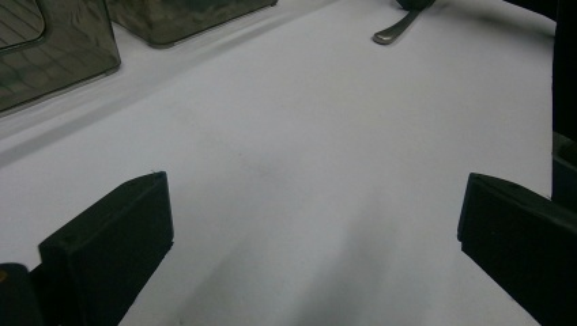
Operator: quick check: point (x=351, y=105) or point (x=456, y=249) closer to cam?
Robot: Point (x=456, y=249)
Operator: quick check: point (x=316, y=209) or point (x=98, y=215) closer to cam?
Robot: Point (x=98, y=215)
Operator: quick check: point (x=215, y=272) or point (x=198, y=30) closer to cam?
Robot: Point (x=215, y=272)
